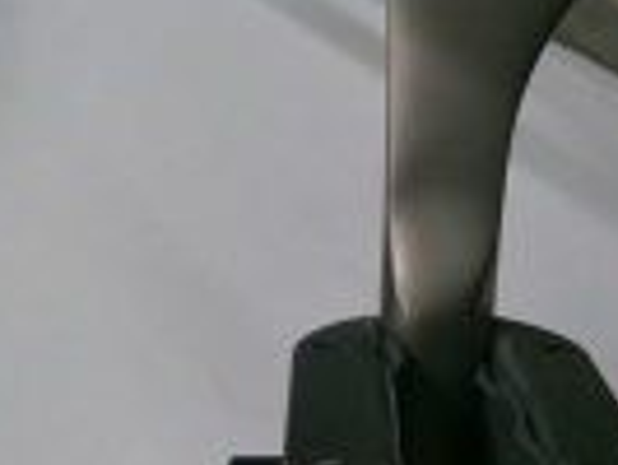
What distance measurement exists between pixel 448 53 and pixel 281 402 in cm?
12.9

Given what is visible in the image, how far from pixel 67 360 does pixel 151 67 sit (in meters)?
0.092

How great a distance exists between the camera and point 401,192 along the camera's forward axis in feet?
0.294

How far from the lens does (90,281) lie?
24.3 centimetres

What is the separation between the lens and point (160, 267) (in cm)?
23.8

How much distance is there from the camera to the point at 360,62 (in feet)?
0.842

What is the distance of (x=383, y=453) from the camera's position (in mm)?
74

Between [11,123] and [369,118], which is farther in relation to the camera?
[11,123]

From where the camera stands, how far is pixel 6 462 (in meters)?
0.218

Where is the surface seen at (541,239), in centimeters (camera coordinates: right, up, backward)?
(4.8, -0.2, -20.8)

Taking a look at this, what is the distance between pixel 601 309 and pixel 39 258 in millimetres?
137

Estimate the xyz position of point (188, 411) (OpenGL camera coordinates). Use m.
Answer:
(-0.025, -0.038, -0.211)

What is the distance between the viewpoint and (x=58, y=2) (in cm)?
31.6

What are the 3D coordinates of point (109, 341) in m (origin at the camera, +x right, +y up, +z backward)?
(-0.045, -0.025, -0.230)

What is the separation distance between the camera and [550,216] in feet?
0.692

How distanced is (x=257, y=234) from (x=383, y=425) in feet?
0.518

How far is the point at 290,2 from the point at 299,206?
72 millimetres

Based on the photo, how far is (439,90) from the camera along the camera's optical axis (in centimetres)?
8.8

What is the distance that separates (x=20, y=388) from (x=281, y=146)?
84 millimetres
